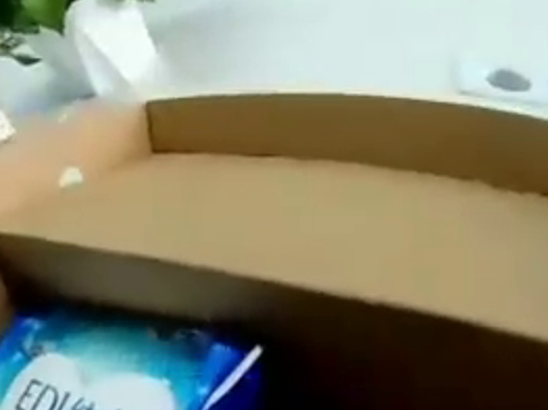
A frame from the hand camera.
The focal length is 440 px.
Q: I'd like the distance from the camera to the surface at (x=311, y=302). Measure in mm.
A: 110 mm.
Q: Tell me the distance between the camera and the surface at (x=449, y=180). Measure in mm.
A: 223 mm.
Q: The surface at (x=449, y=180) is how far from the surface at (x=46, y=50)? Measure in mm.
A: 483 mm.
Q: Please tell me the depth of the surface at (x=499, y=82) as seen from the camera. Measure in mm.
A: 325 mm.
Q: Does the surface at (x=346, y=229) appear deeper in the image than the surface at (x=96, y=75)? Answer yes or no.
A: No.
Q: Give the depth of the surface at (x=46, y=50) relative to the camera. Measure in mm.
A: 479 mm.
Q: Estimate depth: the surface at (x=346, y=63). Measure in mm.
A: 398 mm.
